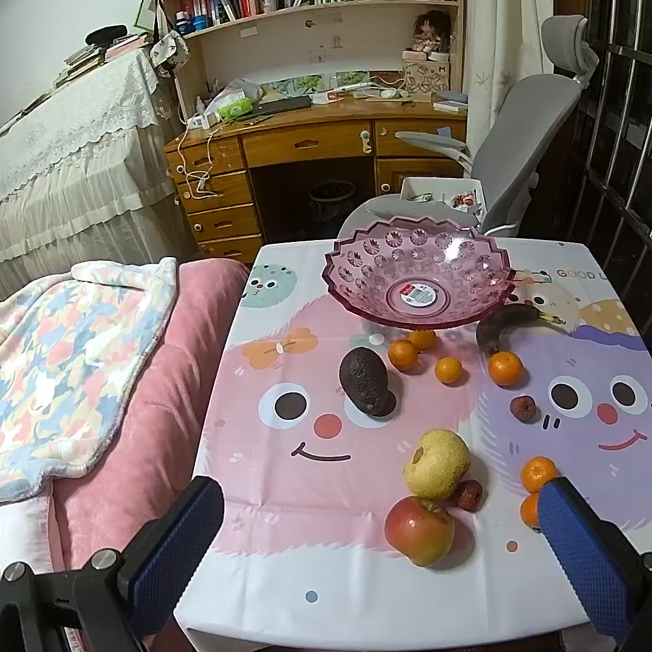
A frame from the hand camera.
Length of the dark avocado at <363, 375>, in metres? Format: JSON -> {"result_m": 0.084}
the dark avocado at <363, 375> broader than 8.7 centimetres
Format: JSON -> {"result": false}
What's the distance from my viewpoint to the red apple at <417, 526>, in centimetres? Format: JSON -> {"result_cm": 31.6}
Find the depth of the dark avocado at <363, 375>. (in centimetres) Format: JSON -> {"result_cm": 43.3}
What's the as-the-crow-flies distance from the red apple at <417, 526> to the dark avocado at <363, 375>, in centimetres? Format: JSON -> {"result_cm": 18.6}
